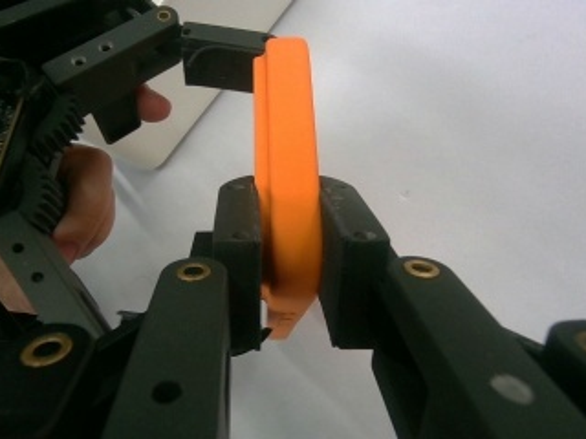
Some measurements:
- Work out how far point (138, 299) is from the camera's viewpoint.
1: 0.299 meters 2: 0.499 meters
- 1
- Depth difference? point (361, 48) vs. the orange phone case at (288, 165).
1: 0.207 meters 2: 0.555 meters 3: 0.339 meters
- 1
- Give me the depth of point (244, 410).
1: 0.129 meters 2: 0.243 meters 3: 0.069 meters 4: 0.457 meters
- 2
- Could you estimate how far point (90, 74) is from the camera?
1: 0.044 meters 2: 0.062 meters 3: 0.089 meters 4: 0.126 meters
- 4
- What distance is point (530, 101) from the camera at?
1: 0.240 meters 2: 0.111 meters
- 1
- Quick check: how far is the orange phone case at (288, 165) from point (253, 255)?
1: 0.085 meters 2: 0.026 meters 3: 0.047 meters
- 2
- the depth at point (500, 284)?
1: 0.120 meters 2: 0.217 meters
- 2
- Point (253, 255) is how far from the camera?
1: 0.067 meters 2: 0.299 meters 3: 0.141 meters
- 1
